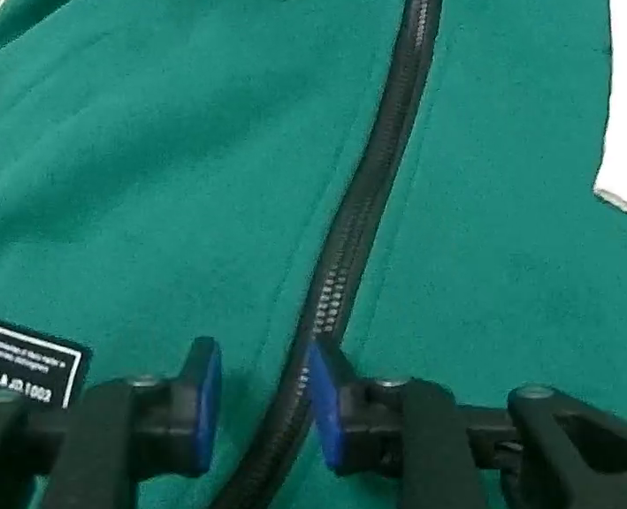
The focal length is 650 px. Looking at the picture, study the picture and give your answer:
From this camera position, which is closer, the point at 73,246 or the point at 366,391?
the point at 366,391

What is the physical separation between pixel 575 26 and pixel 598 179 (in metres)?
0.068

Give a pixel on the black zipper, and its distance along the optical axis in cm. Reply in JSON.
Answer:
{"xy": [378, 180], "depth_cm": 18.8}

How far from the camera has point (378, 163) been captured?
19.2cm

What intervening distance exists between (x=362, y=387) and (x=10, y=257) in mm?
138

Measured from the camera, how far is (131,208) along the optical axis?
199 millimetres

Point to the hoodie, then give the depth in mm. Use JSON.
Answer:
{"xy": [519, 180], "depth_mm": 178}

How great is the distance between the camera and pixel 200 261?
0.183 meters

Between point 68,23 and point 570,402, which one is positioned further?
point 68,23

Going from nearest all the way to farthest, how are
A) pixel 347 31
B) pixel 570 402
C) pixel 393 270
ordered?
pixel 570 402 < pixel 393 270 < pixel 347 31

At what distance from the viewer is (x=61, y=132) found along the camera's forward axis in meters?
0.213

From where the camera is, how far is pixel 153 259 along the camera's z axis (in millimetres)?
186

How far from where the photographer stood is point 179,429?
94 millimetres

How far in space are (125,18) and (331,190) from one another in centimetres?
13.8

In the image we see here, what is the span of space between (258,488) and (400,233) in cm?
7.7

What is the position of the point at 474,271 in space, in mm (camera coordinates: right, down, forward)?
(41, 5, 166)

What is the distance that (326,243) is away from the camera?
179mm

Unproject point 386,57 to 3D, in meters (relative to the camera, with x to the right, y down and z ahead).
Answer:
(0.025, -0.067, 0.217)

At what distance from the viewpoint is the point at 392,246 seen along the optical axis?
175 mm
